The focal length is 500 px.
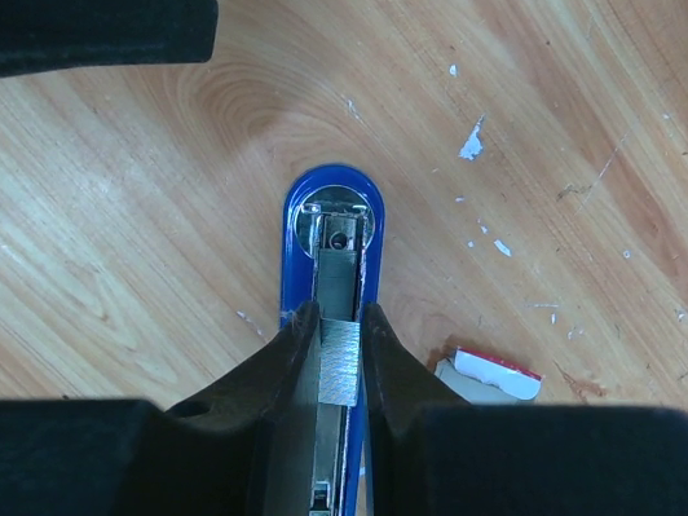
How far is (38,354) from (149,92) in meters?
0.103

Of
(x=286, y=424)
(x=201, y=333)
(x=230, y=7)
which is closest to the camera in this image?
(x=286, y=424)

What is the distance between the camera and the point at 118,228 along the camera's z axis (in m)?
0.181

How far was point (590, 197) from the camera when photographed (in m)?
0.196

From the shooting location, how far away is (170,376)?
194 mm

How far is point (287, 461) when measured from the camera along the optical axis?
7.8 cm

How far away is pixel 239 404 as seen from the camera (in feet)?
0.255

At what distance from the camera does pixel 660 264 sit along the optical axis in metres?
0.205

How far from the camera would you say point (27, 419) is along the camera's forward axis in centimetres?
3.4

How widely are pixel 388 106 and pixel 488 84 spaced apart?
39 mm

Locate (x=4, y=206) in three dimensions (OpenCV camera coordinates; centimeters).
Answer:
(-11.7, -1.8, 17.6)

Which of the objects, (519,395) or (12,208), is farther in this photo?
(519,395)

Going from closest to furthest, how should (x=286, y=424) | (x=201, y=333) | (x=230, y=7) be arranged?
(x=286, y=424), (x=230, y=7), (x=201, y=333)

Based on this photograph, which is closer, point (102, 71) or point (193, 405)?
point (193, 405)

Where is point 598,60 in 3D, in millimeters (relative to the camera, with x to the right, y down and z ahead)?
(97, -76, 186)

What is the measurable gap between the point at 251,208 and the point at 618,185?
0.145 m

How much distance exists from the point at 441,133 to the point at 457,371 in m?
0.091

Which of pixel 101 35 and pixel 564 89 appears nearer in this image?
pixel 101 35

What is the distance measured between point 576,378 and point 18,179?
228mm

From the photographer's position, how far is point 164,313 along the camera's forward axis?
0.189 metres

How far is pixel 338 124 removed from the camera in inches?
7.16

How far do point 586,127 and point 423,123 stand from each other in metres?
0.065

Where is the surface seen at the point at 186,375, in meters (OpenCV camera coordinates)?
(-0.060, 0.045, 0.194)
